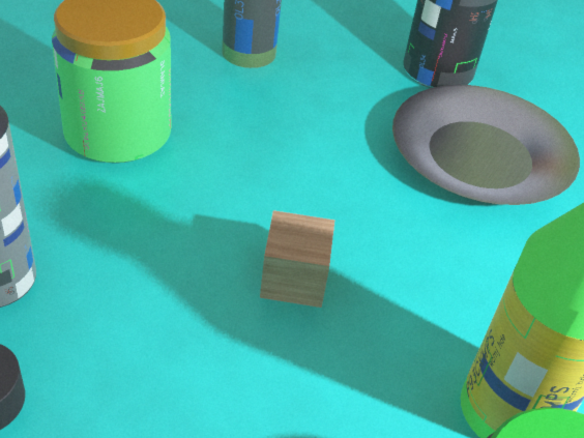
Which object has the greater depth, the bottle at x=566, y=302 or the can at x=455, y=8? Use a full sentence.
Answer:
Of the bottle at x=566, y=302 and the can at x=455, y=8, the one farther from the camera is the can.
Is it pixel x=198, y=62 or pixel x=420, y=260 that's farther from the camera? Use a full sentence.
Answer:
Of the two, pixel x=198, y=62 and pixel x=420, y=260, the farther is pixel x=198, y=62.
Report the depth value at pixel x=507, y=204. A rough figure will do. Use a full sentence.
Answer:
The distance from the camera to pixel x=507, y=204 is 59 centimeters.
